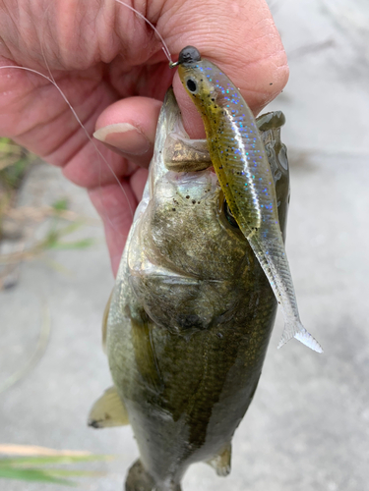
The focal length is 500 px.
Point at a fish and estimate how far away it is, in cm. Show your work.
Pixel: (186, 310)
Edges: (165, 490), (171, 89)
Size in the image = sqrt((171 - 165)**2 + (490 - 89)**2) = 401 px
True size ~ 13.2 cm
Distance = focal length * true size / size in the image = 500 * 13.2 / 401 = 16.5 cm
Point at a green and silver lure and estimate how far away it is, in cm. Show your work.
Pixel: (243, 179)
Edges: (190, 46), (314, 350)
Size in the image = sqrt((314 - 190)**2 + (350 - 46)**2) = 328 px
True size ~ 8.7 cm
Distance = focal length * true size / size in the image = 500 * 8.7 / 328 = 13.3 cm
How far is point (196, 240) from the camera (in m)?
0.152
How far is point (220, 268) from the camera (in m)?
0.153
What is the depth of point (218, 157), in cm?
13.3
